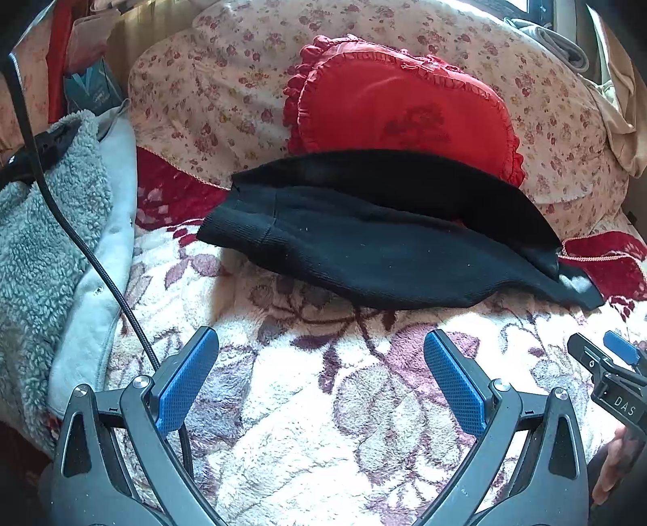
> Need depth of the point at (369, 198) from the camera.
Estimated at 32.9 cm.
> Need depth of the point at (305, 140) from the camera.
Estimated at 34.5 cm.
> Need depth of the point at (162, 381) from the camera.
Estimated at 6.7 cm.
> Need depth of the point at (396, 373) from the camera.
Estimated at 17.3 cm.
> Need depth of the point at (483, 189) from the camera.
Estimated at 29.3 cm.
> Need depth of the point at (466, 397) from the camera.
Estimated at 6.8 cm.
